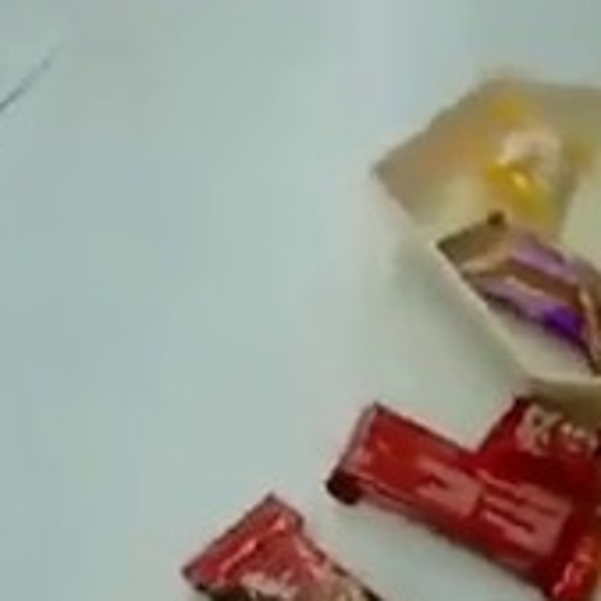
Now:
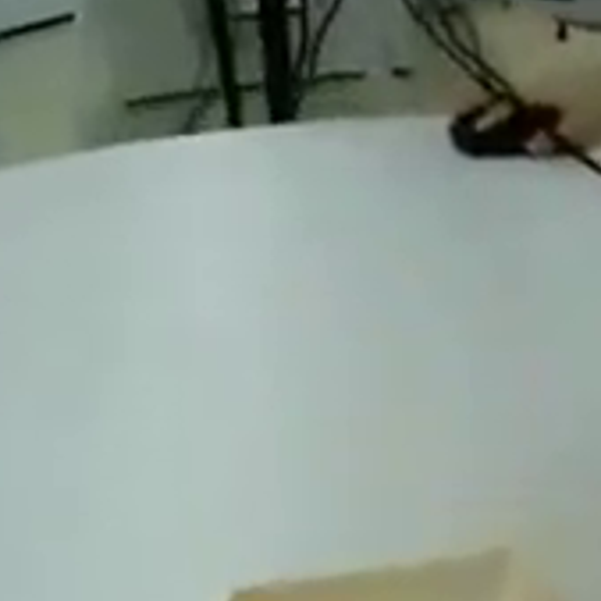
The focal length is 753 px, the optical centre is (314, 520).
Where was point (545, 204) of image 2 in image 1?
out of view
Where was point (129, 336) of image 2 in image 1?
out of view
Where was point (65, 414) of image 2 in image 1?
[310, 10]
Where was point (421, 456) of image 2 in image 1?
out of view
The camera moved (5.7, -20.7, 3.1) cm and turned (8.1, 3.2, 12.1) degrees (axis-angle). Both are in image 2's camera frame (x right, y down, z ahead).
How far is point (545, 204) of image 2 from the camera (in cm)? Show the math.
Same point in image 1: out of view, so can't triangulate
Depth ≈ 52.0 cm
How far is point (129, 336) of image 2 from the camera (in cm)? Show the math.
Same point in image 1: out of view, so can't triangulate
Depth ≈ 46.9 cm
